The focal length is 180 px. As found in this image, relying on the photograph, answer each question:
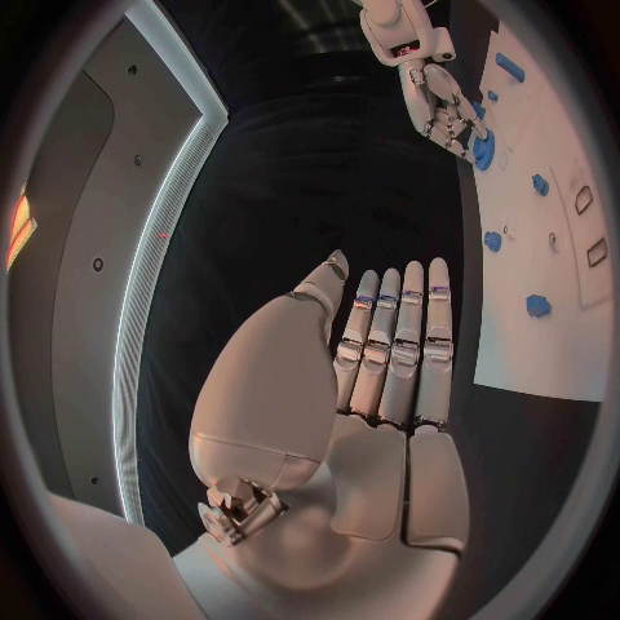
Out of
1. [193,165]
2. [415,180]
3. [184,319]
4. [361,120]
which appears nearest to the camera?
[415,180]

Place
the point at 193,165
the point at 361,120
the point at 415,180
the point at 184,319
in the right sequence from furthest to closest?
the point at 193,165, the point at 184,319, the point at 361,120, the point at 415,180

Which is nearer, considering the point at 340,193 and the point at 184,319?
the point at 340,193

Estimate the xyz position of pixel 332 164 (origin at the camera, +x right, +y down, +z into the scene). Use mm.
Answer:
(84, -518, 674)

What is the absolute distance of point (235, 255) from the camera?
29.84 inches

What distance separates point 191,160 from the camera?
965mm

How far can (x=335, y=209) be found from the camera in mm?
636

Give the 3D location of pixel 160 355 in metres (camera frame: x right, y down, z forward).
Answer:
(-0.988, 0.235, 0.861)

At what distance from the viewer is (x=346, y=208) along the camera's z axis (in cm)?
62.2

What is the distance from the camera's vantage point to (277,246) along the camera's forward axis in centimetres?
69.3

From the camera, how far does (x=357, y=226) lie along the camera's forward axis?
597mm

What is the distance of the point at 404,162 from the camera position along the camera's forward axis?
22.35 inches

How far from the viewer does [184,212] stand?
101.7 centimetres

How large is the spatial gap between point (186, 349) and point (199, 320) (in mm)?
159

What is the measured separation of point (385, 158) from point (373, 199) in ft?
0.642

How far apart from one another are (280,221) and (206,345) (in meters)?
0.578

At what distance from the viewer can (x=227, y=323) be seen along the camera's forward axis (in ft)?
2.346

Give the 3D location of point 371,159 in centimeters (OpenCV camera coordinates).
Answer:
(24.7, -51.7, 62.0)

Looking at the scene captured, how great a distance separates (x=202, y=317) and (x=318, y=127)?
0.995 m

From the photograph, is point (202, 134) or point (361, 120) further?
point (202, 134)

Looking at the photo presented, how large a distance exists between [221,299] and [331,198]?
600 millimetres

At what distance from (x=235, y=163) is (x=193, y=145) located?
51.2 centimetres

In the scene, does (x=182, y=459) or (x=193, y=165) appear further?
(x=193, y=165)
